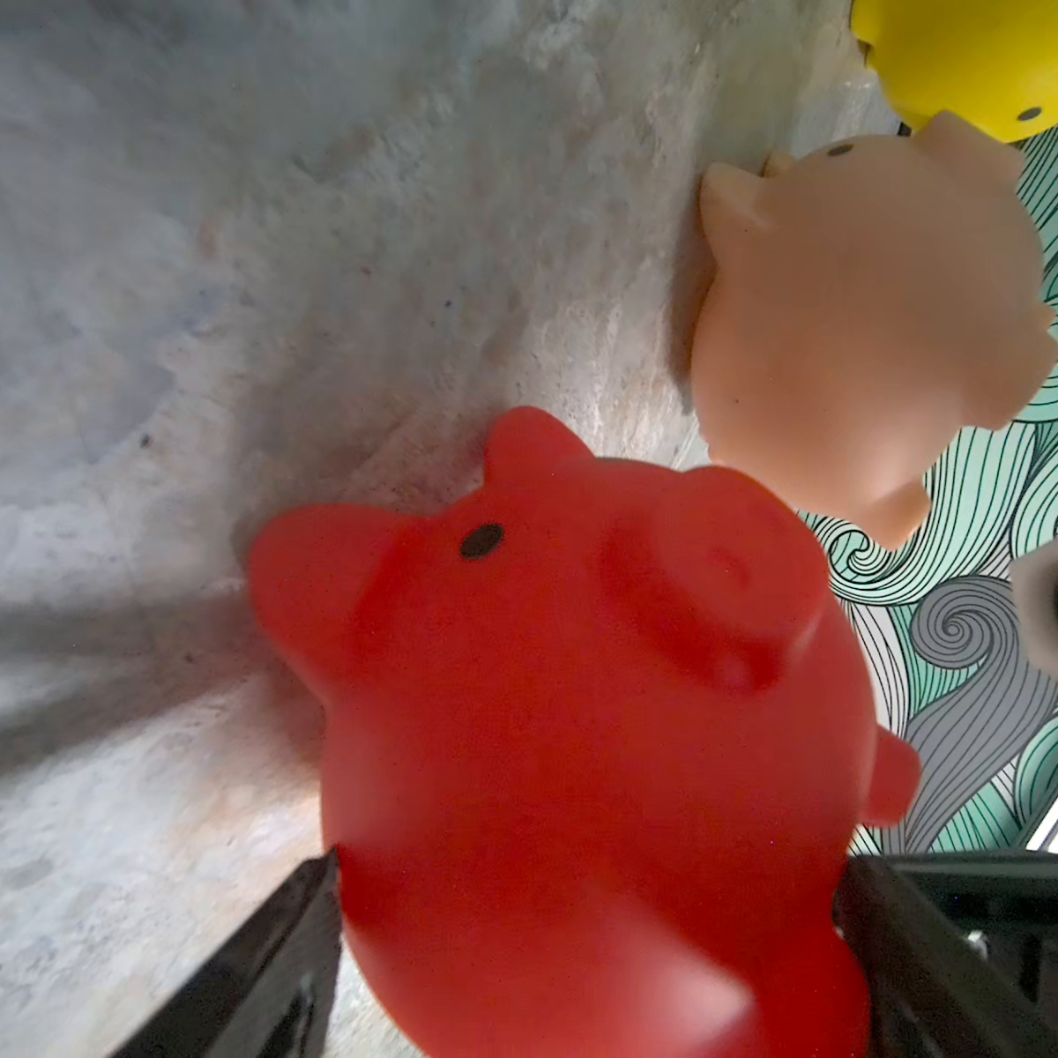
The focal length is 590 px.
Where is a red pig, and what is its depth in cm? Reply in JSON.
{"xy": [608, 751], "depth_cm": 7.7}
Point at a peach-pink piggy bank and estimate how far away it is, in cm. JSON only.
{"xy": [873, 339], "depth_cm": 17.2}
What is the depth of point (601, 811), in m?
0.075
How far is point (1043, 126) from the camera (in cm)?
24.3
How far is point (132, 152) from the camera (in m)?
0.067
